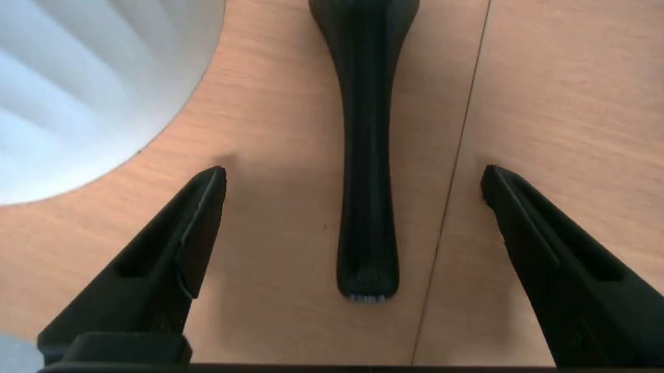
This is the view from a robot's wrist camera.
From this vantage point, how far off is pixel 24,332?
=> 13.9 cm
How much extra depth does the black handle at 367,238 have over pixel 633,315?
=> 6.1 cm
Tell me if pixel 353,146 is nearer to the camera than 7 cm.
=> no
Check whether the distance from the camera to pixel 425,147 is below 40 cm.
=> yes
How far apart, point to point, are pixel 279,177 and the black handle at 367,238?
=> 4.7 cm
Pixel 585,74 and pixel 633,315: distance?
=> 13.7 cm
how far away is pixel 585,74 from the camera in this shot
=> 16.3 cm
Pixel 455,56 is how far from the camera?
=> 16.5 cm
